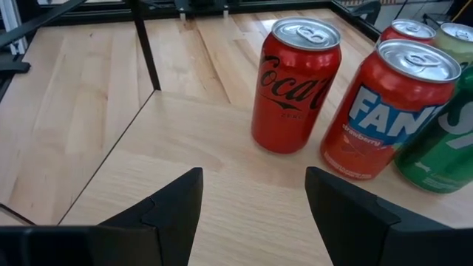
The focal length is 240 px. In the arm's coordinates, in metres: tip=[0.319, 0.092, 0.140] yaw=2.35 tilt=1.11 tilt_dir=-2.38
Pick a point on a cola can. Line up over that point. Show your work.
Cola can: at (295, 85)
Where the gripper would land: (243, 254)
Gap right in the picture ≈ 0.038 m
Gap up in the picture ≈ 0.096 m
Picture right, in the arm's axes = (cos(yaw), sin(yaw)) = (cos(2.35), sin(2.35)) = (-0.703, 0.711)
Picture up, in the arm's axes = (-sin(yaw), cos(yaw)) = (-0.711, -0.703)
Move = gap right × picture right + gap up × picture up = 0.038 × (-0.703, 0.711) + 0.096 × (-0.711, -0.703) = (-0.095, -0.040) m
Target = tip + move = (0.319, 0.092) + (-0.095, -0.040) = (0.224, 0.052) m
Distance to move = √((-0.095)² + (-0.040)²) = 0.103 m
Lined up already (within 0.02 m)? 0.103 ≥ 0.02, so no
